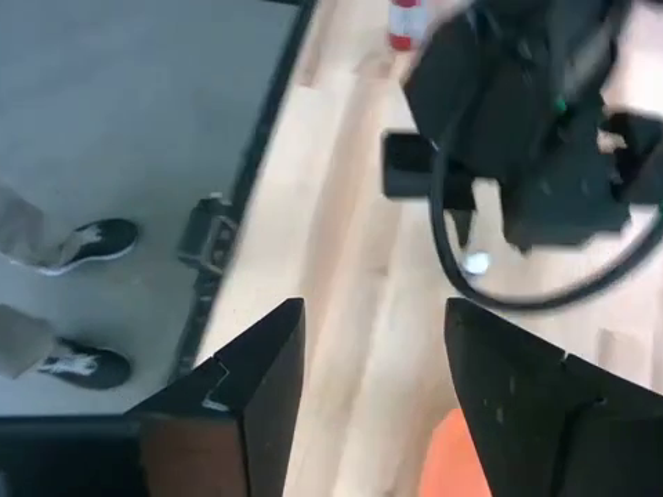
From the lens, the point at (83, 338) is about 1.294m away.
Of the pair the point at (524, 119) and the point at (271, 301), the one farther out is the point at (271, 301).
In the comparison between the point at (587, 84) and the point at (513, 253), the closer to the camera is the point at (587, 84).
